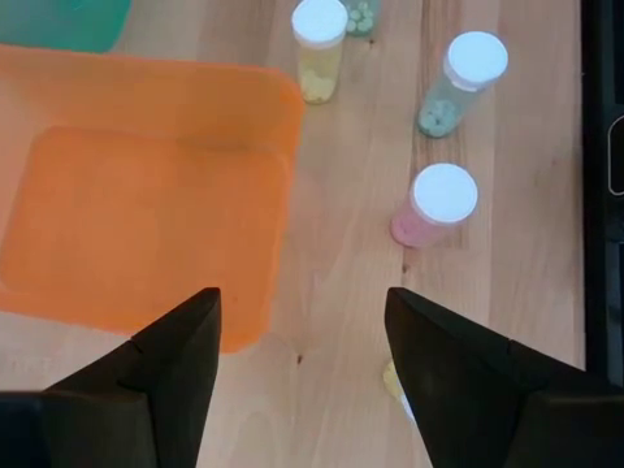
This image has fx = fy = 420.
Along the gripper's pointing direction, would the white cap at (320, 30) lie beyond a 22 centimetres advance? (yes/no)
no
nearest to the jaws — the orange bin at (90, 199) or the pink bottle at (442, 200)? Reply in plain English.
Of the orange bin and the pink bottle at (442, 200), the manipulator's fingertips sit nearer to the pink bottle.
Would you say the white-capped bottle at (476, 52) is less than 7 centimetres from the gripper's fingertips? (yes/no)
no
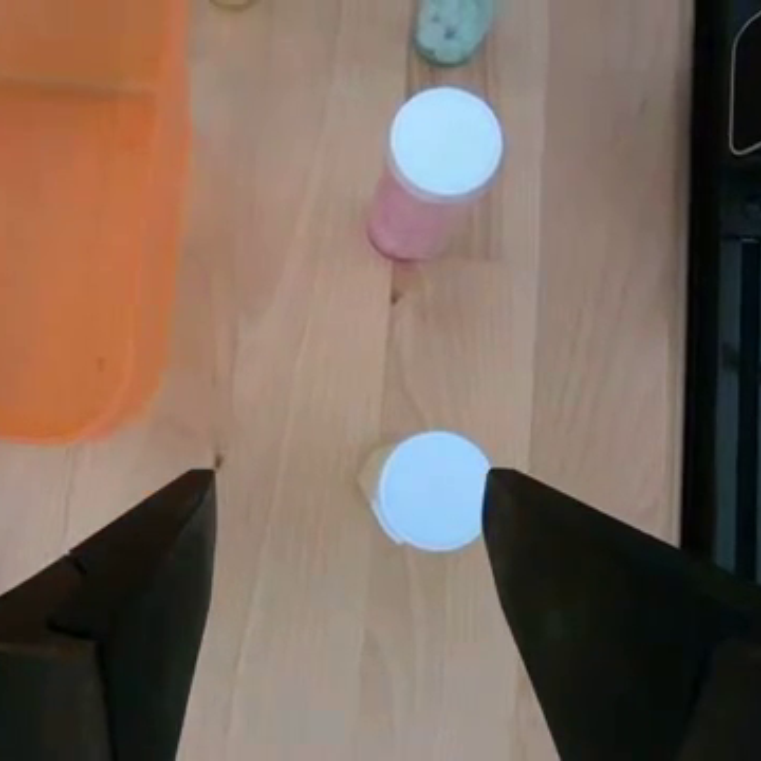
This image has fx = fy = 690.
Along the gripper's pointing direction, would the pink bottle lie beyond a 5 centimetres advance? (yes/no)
yes
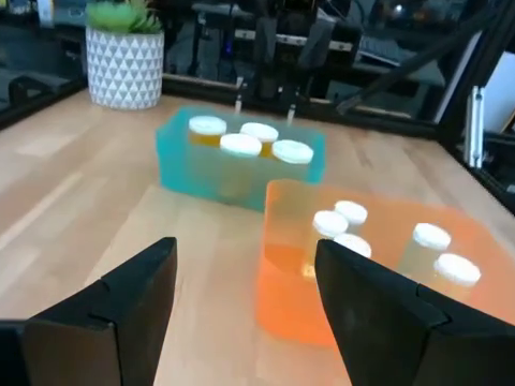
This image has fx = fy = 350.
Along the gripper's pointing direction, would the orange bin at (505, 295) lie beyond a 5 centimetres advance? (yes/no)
yes
